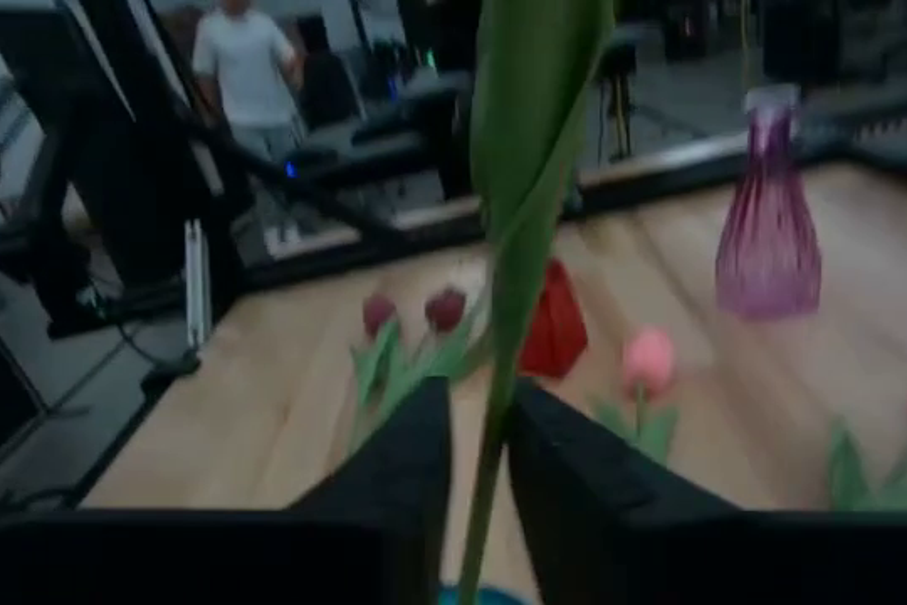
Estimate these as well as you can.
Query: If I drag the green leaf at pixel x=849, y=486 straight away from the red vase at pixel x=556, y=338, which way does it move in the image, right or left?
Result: right
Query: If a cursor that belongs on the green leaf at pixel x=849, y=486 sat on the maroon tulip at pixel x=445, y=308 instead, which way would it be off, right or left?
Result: left
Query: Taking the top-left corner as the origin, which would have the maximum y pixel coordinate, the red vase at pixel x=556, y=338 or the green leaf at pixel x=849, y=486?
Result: the green leaf
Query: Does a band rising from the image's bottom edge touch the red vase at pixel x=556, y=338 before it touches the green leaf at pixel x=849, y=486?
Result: no
